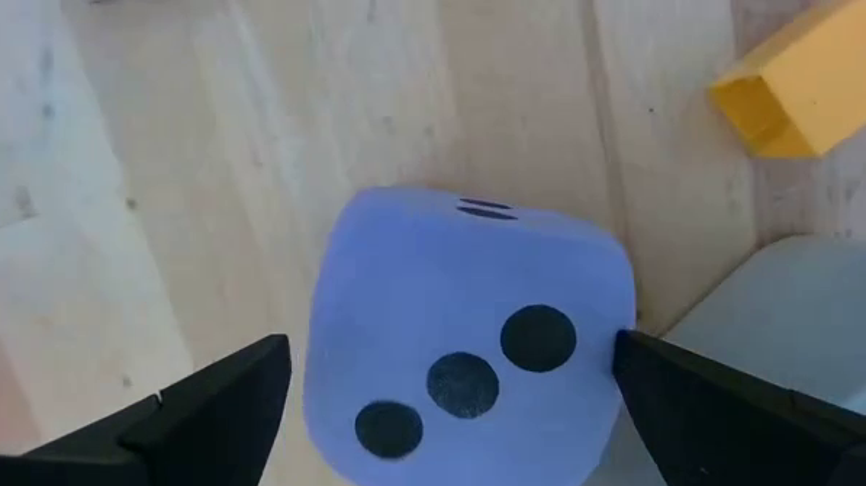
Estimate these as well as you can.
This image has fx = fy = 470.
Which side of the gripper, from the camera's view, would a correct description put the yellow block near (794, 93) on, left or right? Right.
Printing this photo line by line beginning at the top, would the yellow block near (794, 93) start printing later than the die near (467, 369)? No.
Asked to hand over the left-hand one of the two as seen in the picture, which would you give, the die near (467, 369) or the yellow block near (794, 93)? The die.
